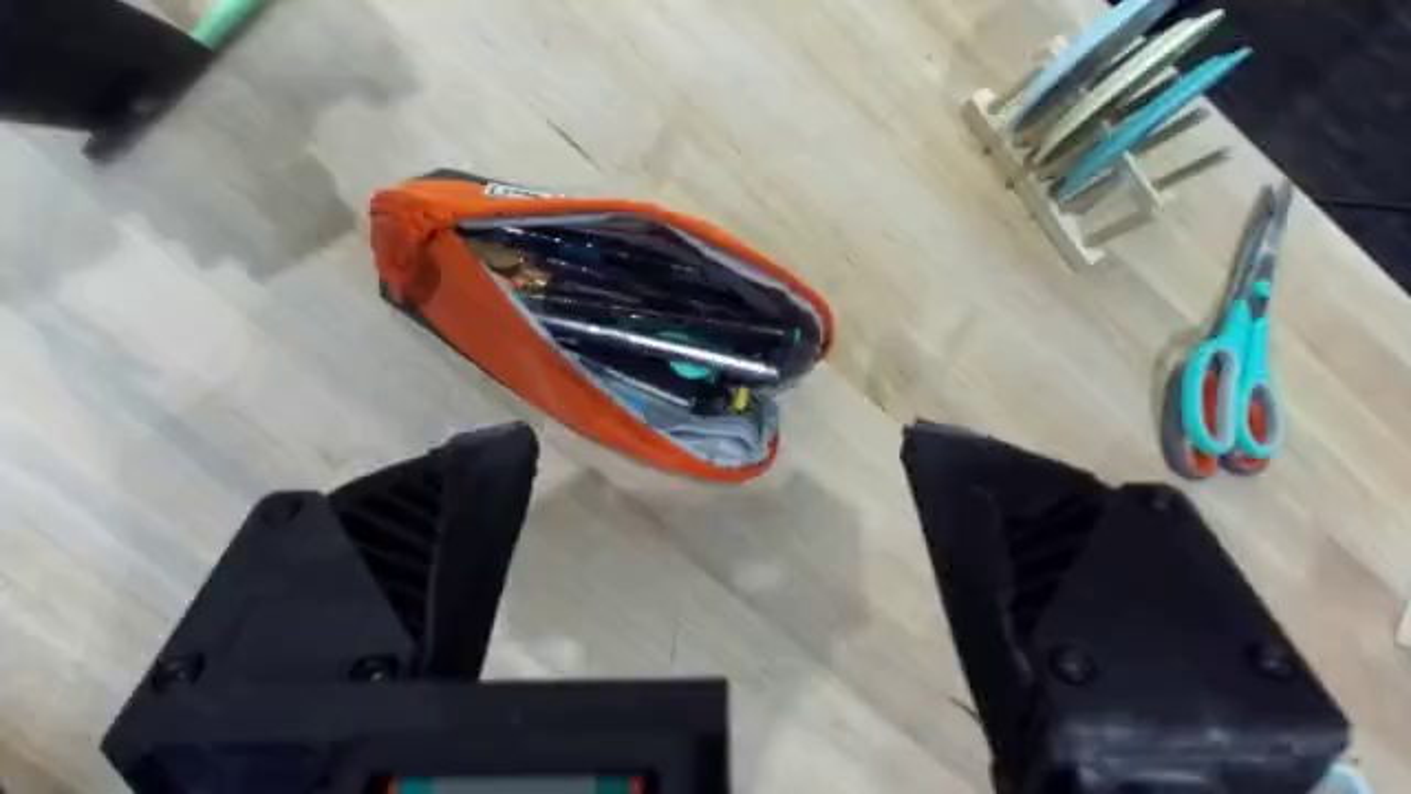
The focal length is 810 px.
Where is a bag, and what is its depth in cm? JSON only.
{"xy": [477, 287], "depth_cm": 34.6}
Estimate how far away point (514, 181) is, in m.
0.439
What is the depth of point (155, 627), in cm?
38.5
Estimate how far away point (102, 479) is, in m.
0.386
